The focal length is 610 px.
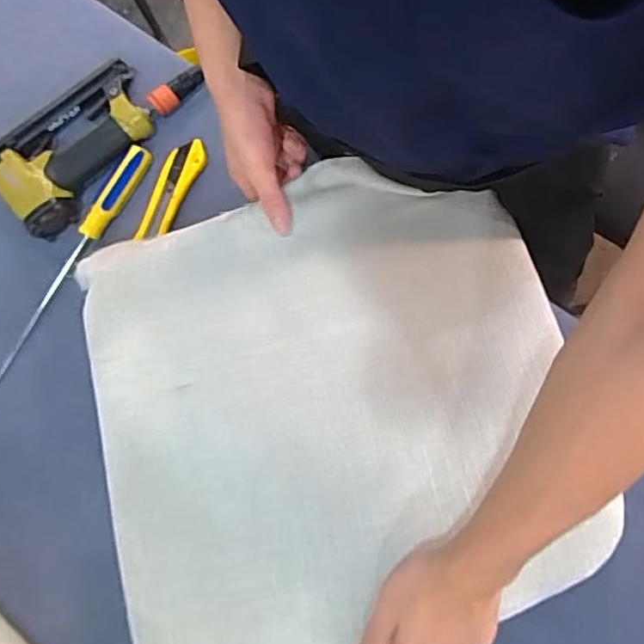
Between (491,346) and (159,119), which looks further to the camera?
(159,119)

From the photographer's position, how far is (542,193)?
55.0cm

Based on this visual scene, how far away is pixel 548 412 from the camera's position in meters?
0.364

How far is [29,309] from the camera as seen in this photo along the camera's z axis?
723 mm

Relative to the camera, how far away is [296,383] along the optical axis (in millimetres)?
589

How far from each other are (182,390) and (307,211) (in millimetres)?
204

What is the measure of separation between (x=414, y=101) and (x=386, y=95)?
0.060 feet

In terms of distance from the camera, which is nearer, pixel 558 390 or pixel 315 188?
pixel 558 390

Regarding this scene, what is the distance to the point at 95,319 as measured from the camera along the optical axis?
2.138ft

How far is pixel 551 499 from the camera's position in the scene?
0.370 meters

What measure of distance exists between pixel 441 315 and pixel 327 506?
19.5 centimetres

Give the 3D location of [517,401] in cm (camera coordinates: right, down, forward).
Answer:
(18.2, 7.1, 55.2)

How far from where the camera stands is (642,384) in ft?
0.960

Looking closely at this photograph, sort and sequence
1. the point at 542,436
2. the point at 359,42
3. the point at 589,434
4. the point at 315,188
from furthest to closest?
the point at 315,188 > the point at 542,436 > the point at 589,434 > the point at 359,42

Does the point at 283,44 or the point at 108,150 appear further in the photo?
the point at 108,150

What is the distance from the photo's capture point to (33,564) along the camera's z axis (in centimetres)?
65.2

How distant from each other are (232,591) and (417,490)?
173mm

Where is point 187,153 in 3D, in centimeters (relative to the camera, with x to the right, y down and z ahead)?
(-14.8, -19.7, 70.8)

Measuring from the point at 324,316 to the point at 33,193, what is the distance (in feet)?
1.187

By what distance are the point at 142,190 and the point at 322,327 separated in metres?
0.287

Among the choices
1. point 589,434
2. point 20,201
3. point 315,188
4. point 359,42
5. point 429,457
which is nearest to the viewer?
point 359,42

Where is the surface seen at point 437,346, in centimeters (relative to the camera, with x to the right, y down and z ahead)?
(11.1, 2.0, 56.8)

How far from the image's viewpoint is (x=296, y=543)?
0.558m
